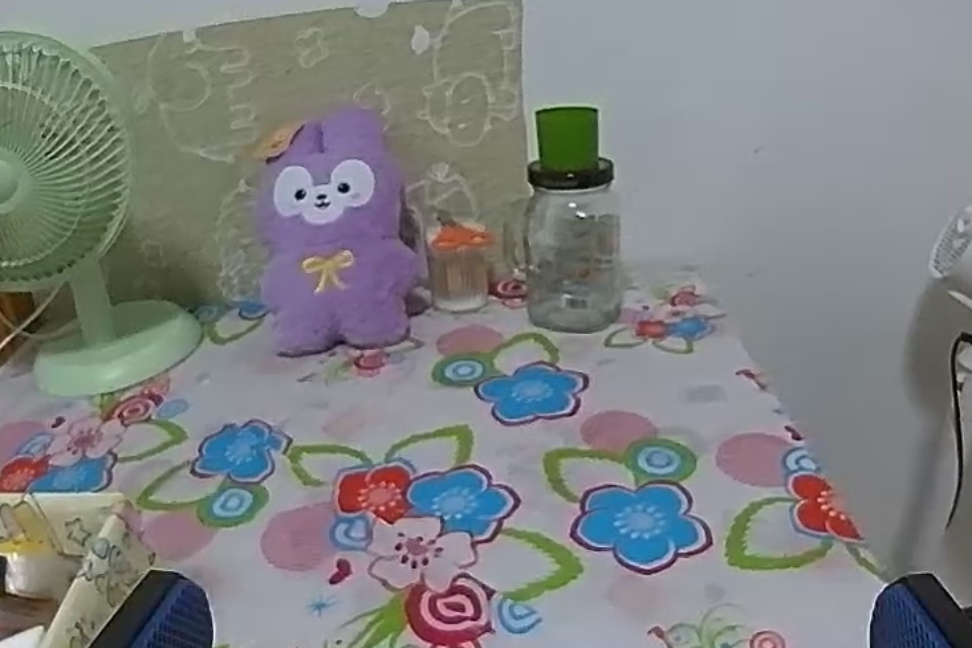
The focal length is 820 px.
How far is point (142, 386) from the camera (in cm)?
64.9
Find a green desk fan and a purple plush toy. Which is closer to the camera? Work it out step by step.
Green desk fan: at (11, 150), depth ≈ 50.5 cm
Purple plush toy: at (342, 270), depth ≈ 66.9 cm
Comparison: 50.5 < 66.9
Closer: green desk fan
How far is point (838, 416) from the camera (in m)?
0.93
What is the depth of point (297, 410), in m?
0.60
